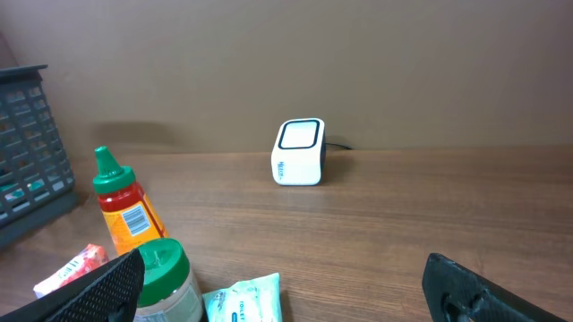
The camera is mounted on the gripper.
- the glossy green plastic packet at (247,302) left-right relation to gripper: left
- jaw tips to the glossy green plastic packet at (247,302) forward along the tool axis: 12 centimeters
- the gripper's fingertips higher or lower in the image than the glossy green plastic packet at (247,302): higher
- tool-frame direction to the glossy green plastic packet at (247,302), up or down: down
